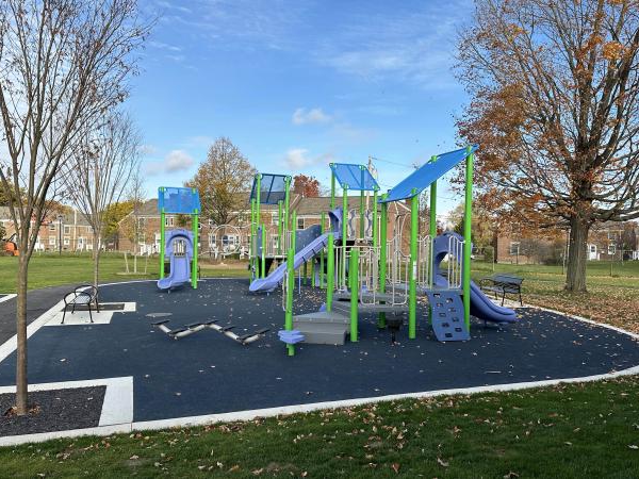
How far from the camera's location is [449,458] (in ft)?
13.7

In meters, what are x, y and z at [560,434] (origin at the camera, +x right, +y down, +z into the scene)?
(2.33, 1.89, 4.69)

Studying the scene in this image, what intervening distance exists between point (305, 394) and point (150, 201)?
68533 millimetres

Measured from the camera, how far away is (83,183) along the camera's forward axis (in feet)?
48.7

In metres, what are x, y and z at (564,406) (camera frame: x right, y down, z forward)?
(2.86, 1.94, 5.65)

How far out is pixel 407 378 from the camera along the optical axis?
712cm

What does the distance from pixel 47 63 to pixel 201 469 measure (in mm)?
4470

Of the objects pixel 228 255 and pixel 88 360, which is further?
pixel 228 255

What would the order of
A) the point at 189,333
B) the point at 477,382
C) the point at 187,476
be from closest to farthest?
the point at 187,476 < the point at 477,382 < the point at 189,333

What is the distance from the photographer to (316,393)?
636cm

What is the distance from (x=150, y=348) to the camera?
8943 mm

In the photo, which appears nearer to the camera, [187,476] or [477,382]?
[187,476]

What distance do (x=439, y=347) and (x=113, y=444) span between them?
6.31m

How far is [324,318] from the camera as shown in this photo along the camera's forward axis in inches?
381

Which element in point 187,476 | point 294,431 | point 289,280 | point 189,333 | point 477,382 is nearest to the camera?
point 187,476

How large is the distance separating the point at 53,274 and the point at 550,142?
25643 millimetres

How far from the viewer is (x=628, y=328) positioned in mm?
11445

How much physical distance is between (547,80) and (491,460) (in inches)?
663

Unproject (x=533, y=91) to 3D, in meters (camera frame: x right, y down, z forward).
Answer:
(7.65, -5.32, 17.39)

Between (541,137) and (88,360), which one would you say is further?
(541,137)

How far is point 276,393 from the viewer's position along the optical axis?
636cm

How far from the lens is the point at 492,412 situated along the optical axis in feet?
17.8

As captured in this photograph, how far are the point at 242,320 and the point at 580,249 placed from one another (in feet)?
44.6
